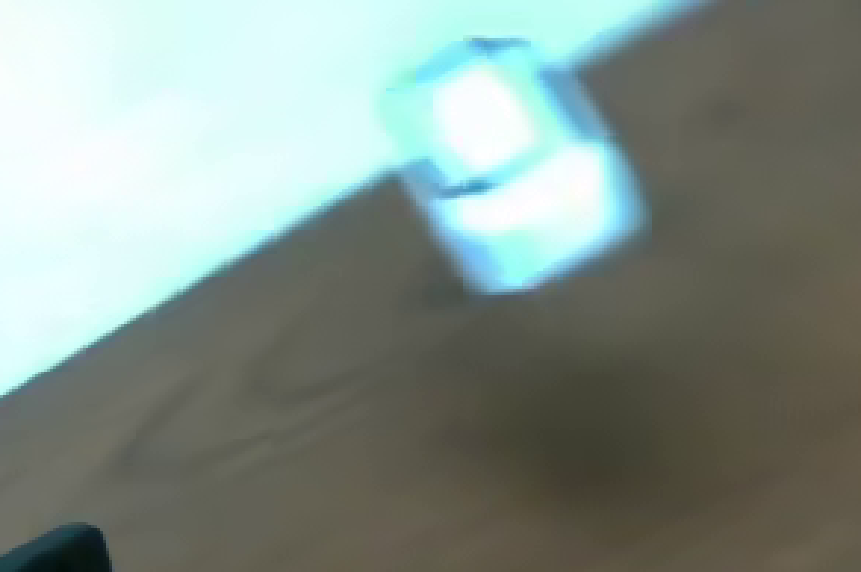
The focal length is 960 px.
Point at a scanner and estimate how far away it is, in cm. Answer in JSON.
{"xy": [508, 196], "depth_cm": 49.6}
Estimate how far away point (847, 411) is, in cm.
45.9
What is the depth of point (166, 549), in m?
0.498
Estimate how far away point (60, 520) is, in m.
0.525
